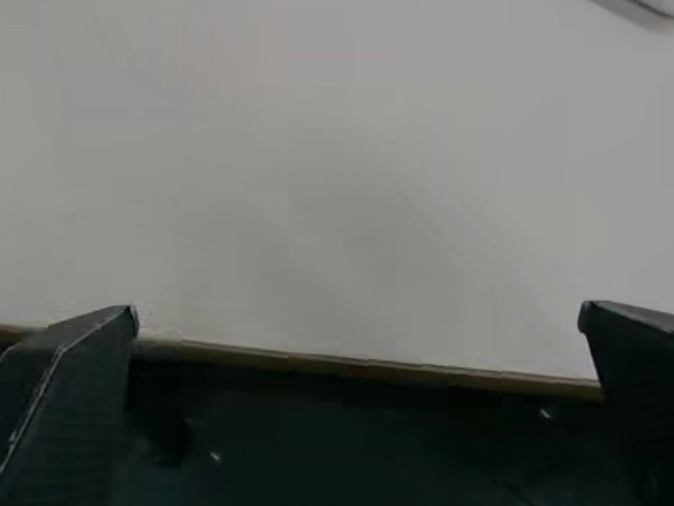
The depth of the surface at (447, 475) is 84.2 cm.
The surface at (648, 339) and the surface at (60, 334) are 7.5 cm apart.
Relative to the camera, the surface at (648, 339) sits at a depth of 8.7 cm.
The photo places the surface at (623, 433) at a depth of 9.2 cm.
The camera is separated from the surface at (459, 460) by 84.9 cm.
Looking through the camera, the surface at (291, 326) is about 16.7 cm away.
